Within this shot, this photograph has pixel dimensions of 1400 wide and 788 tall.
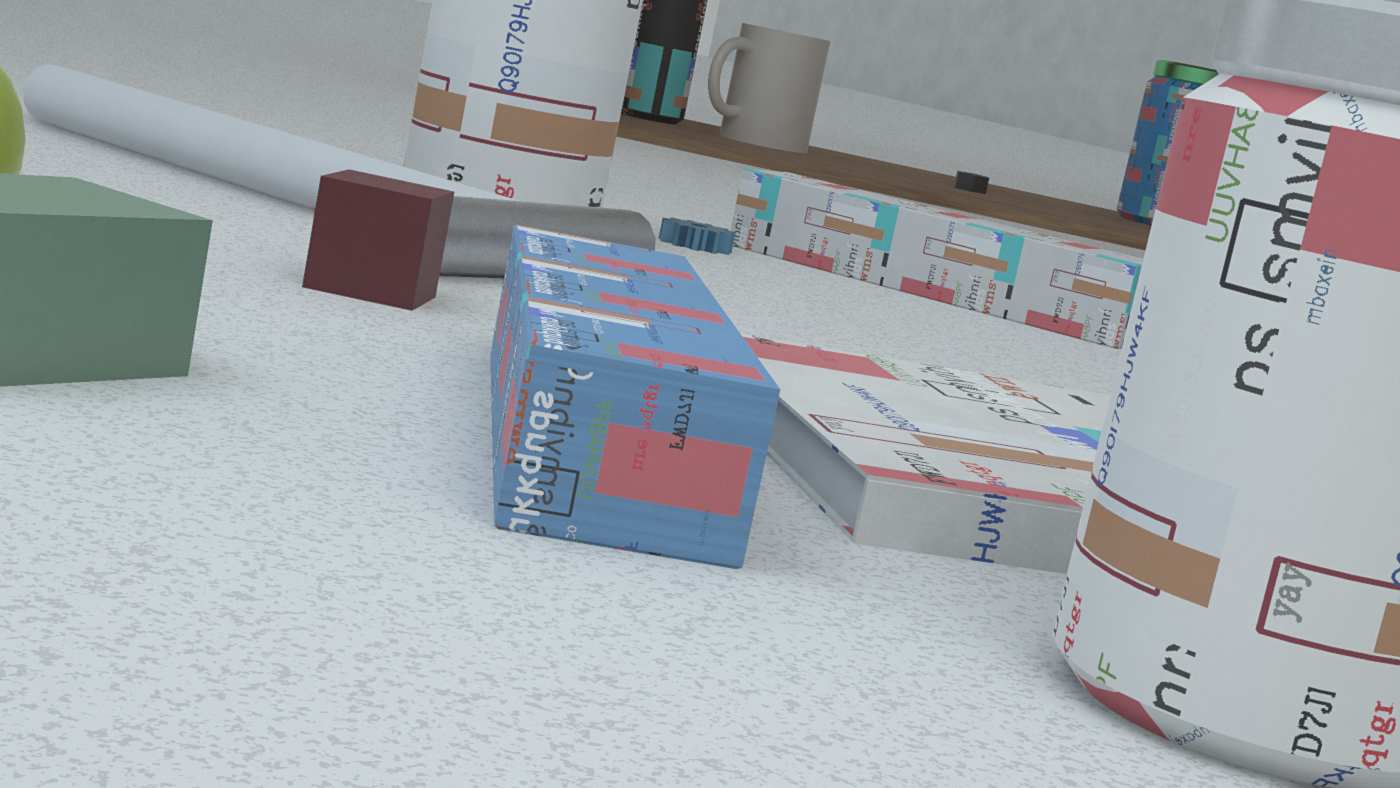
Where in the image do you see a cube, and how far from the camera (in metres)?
(377, 239), 0.595 metres

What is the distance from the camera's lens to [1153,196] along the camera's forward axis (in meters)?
1.688

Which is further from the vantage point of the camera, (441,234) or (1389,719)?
(441,234)

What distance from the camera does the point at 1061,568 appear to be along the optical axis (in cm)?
43.7

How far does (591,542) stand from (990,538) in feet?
0.316

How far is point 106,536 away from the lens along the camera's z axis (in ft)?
1.076

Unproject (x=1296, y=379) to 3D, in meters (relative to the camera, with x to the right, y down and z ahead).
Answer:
(0.093, -0.002, 0.316)

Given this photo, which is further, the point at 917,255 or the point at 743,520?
the point at 917,255

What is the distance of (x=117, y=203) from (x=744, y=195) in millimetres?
528

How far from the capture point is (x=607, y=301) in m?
0.440

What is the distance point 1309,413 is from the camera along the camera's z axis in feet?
1.033

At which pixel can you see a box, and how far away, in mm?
(938,255), 899 mm

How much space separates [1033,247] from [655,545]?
1.720 feet

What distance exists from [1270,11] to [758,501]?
0.552ft

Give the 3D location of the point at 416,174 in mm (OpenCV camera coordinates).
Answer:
(-103, -80, 736)

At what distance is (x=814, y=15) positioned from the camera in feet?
18.367

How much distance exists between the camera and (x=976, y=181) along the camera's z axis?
1.649 metres

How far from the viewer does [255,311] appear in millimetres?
547

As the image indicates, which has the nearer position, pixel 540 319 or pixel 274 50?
pixel 540 319
